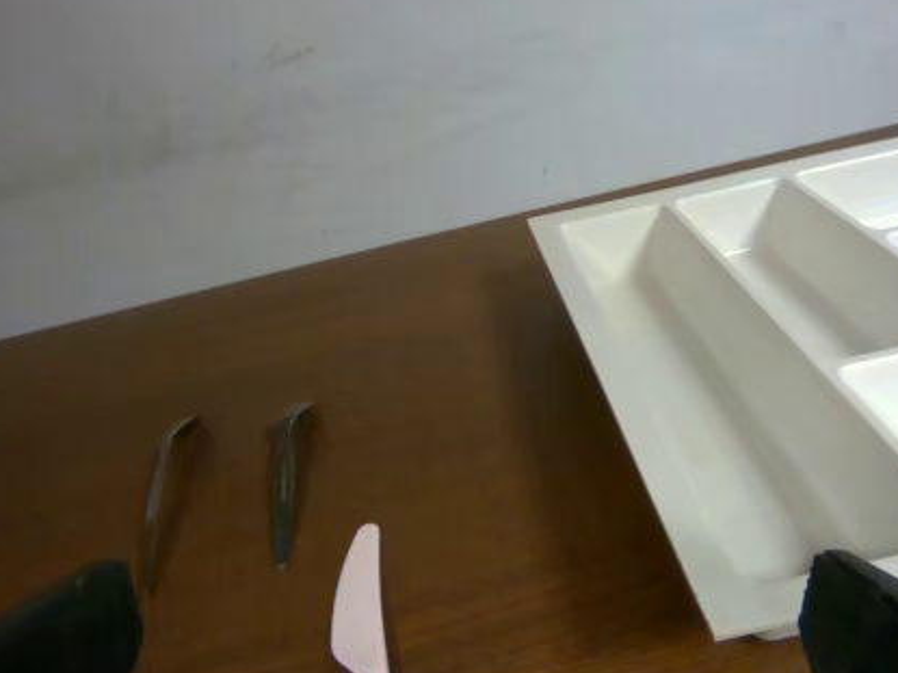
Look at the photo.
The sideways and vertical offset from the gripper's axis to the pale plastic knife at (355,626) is 5.0cm to the left and 16.1cm down.
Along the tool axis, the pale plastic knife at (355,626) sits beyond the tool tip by 13.9cm.
